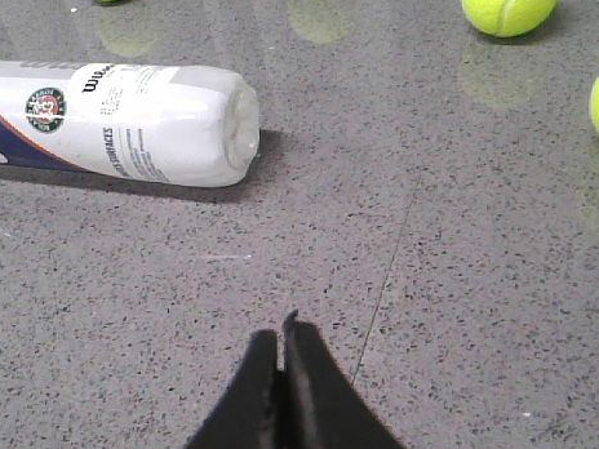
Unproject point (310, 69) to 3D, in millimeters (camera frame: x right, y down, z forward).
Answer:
(8, -120, 488)

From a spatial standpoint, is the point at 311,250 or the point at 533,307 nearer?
the point at 533,307

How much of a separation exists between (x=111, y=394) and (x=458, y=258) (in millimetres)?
185

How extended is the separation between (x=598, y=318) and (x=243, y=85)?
222mm

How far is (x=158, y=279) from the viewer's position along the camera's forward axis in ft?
1.153

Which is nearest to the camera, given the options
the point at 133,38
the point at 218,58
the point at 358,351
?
the point at 358,351

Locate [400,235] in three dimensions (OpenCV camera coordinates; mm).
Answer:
(55, 6, 349)

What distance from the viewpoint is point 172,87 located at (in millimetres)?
358

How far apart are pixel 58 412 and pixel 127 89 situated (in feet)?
0.589

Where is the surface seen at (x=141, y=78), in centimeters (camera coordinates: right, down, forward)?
(-9.3, -8.6, 36.7)

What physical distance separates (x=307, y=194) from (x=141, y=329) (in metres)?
0.127

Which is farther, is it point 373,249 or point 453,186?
point 453,186

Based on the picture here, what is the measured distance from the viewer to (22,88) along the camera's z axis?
1.254 feet

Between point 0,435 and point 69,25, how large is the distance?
0.441 m

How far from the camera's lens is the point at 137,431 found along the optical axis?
287 mm

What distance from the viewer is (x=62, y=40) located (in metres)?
0.589

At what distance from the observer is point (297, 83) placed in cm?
47.5

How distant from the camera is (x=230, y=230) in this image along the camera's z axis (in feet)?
1.218

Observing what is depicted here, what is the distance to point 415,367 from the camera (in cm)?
29.1

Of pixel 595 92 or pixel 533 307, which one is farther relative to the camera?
pixel 595 92

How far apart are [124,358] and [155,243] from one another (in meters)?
0.079

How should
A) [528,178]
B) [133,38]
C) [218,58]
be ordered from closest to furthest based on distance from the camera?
[528,178] < [218,58] < [133,38]

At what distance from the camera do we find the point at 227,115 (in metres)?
0.357
